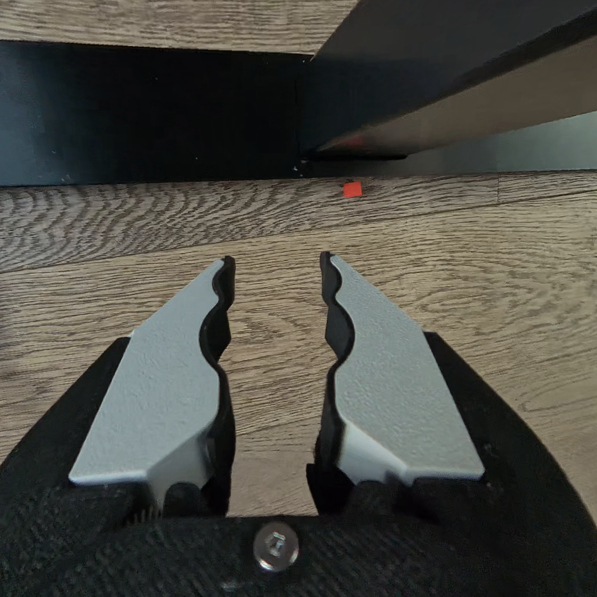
**Estimate how far from the lens point 528,64 is. I need it in millimeters. Answer in a sentence.**
Seen from the camera, point 528,64 lies at a depth of 82 mm.

**Estimate how far from the lens point 417,463 is. I need it in millimeters. Answer in a sentence.**
Seen from the camera, point 417,463 lies at a depth of 66 mm.

**Estimate how far from the lens point 223,276 is. I need it in millimeters. Answer in a sentence.**
Seen from the camera, point 223,276 lies at a depth of 119 mm.

**Estimate how far from the lens point 255,442 is. I need it in millimeters. Answer in a sentence.**
Seen from the camera, point 255,442 lies at a depth of 320 mm.

**Estimate how far from the lens point 452,337 is. I need it in millimeters. Answer in a sentence.**
Seen from the camera, point 452,337 lies at a depth of 350 mm.

**Estimate how far from the lens point 534,54 is. I need it in millimeters. Answer in a sentence.**
Seen from the camera, point 534,54 lies at a depth of 78 mm.

**Check: point 132,416 nearer than 40 mm to camera?**
no

**Between point 417,463 and point 534,54, what's the distance? I need it in millimeters. Answer in a sentence.**
The 3D distance between point 417,463 and point 534,54 comes to 86 mm.

